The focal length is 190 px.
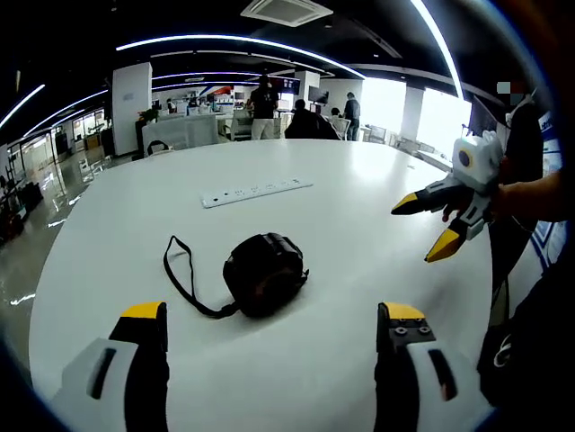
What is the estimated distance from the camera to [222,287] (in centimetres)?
22.5

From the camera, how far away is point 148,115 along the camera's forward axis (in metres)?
2.282

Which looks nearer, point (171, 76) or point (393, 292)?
point (393, 292)

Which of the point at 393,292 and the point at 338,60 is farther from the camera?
the point at 338,60

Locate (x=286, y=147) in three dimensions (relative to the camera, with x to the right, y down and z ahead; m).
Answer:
(0.028, -0.347, 0.899)

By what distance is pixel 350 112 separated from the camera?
142.88 inches

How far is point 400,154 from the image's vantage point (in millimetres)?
1327

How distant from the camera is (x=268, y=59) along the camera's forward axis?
14.626ft

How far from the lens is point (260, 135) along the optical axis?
9.250 feet

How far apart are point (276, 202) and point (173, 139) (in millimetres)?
773

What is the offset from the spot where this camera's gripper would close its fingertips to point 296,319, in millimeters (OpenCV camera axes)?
(14, 60, 80)

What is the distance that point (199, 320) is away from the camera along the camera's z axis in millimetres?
180

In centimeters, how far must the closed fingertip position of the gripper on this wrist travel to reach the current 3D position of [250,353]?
9.9

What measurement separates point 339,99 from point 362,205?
23.279ft

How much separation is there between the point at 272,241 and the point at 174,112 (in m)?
5.416

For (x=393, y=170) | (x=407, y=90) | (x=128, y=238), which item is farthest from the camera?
(x=407, y=90)

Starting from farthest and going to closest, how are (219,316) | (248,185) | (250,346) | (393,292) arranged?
(248,185), (393,292), (219,316), (250,346)

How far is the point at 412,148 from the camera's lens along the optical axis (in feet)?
13.360

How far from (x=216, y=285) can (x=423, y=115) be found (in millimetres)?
5995

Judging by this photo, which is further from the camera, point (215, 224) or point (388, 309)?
point (215, 224)

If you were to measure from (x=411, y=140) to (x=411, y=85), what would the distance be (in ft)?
5.784

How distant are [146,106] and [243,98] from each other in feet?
11.125

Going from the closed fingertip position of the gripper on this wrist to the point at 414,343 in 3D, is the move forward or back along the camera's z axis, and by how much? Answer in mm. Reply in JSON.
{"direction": "back", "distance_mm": 61}

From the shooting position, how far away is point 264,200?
0.421 metres

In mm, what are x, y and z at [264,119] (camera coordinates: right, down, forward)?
(-250, -1524, 2678)

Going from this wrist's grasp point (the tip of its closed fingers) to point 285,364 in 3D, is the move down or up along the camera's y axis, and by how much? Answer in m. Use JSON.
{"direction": "down", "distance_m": 0.091}

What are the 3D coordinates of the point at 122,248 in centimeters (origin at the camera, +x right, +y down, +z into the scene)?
(-28.2, 5.7, 24.7)
